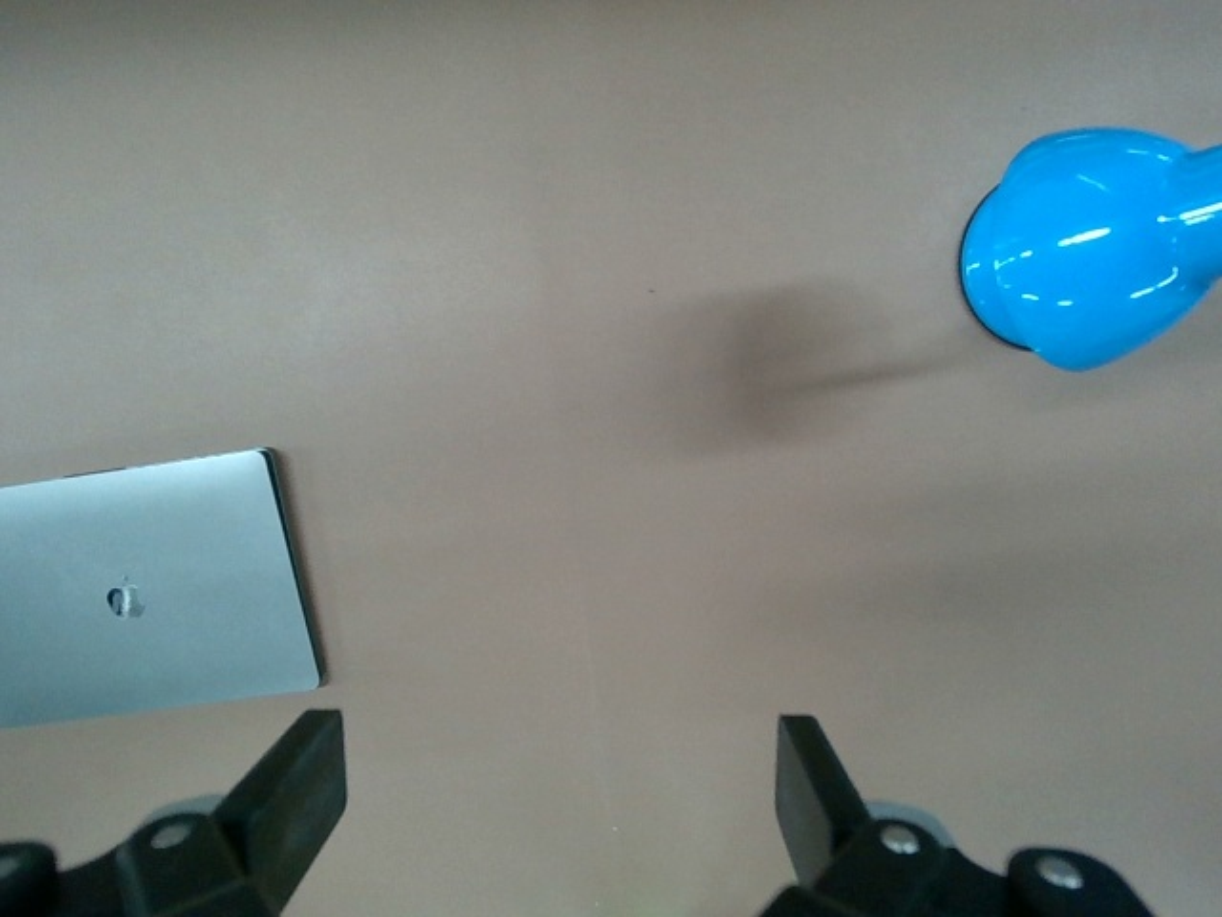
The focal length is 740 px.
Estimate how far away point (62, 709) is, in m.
0.645
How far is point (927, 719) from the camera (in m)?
0.625
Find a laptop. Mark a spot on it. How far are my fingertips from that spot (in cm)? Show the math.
Where the fingertips would meet: at (567, 730), depth: about 16.4 cm
Laptop: at (149, 587), depth: about 62.1 cm
Forward = object depth - fingertip depth = 62.1 - 16.4 = 45.7 cm
Right of the fingertips: about -38.4 cm
Down from the fingertips: about 4.7 cm
Distance = sqrt(forward^2 + right^2 + down^2) = sqrt(45.7^2 + (-38.4)^2 + 4.7^2) = 59.9 cm
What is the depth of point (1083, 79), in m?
0.545
